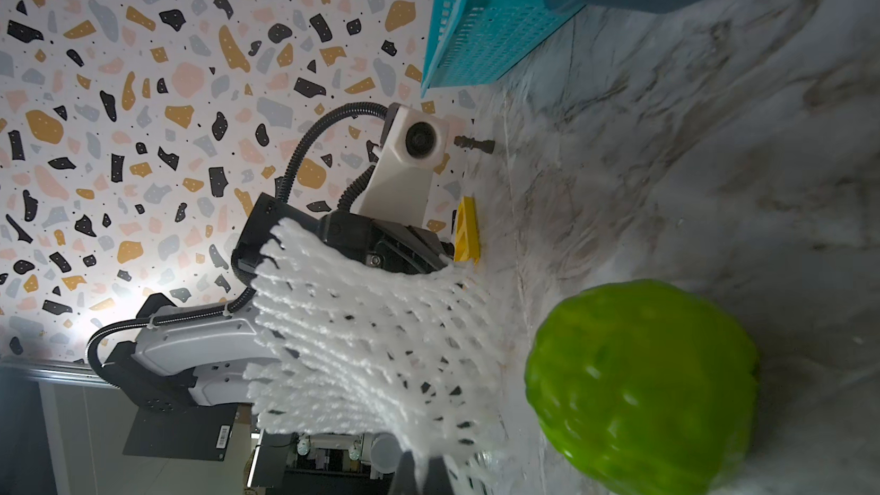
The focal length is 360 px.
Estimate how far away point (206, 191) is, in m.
0.726
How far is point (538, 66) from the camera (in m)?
0.364
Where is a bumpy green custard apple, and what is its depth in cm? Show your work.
Pixel: (642, 363)
Edges: (602, 482), (684, 292)
Size in the image = √((684 − 602)² + (482 − 292)²) = 207 px
Real size ≈ 6.6 cm
Depth = focal length × real size ÷ size in the image = 360 × 6.6 ÷ 207 = 11.5 cm
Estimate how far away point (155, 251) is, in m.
0.753
